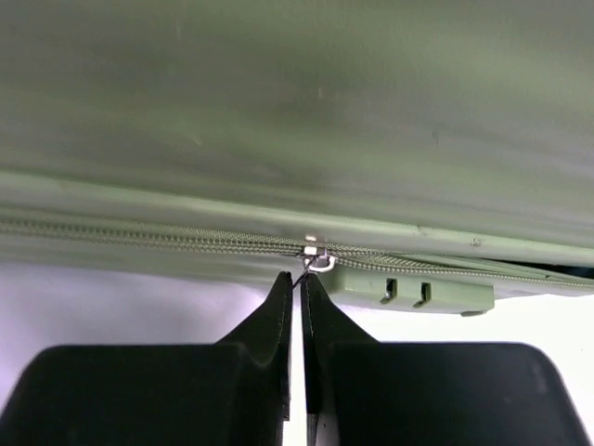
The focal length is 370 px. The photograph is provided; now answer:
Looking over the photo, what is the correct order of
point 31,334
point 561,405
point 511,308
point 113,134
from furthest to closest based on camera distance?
point 511,308 → point 31,334 → point 113,134 → point 561,405

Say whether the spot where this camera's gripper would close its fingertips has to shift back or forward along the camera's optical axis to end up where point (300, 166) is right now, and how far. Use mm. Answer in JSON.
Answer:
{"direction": "back", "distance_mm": 39}

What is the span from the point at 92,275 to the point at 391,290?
165 millimetres

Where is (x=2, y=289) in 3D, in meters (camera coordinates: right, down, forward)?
(-0.156, 0.032, 0.187)

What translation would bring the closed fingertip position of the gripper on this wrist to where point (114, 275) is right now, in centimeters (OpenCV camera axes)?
(-10.5, 0.6, 5.8)

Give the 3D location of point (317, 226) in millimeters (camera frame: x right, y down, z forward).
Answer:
(5, 0, 138)

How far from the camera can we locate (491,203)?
0.426 ft

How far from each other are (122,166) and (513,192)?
12.7 centimetres

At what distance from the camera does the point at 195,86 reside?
8.2cm

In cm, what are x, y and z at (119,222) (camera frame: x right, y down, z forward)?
(-6.7, -0.2, 13.3)

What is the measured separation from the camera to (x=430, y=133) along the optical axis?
9.5 cm

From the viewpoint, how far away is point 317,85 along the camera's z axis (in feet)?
0.265

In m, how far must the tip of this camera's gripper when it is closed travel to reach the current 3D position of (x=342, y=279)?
0.037

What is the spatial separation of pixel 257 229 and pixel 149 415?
109 millimetres

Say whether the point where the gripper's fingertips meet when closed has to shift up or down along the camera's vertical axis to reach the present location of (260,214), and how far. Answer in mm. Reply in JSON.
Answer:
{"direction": "up", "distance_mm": 26}

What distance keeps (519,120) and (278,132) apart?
0.199 ft

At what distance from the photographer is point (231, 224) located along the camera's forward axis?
135 millimetres

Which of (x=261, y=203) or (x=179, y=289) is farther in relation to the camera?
(x=179, y=289)

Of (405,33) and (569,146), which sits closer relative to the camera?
(405,33)

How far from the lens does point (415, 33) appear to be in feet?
0.225

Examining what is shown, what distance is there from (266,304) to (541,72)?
0.088 metres

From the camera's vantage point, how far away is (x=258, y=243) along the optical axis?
0.473 feet

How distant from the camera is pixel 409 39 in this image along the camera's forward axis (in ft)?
0.229

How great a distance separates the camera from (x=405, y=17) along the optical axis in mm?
66

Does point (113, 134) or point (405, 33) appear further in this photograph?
point (113, 134)

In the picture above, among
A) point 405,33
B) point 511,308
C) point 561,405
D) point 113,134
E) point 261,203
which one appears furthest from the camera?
point 511,308

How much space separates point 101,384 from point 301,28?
0.214 feet
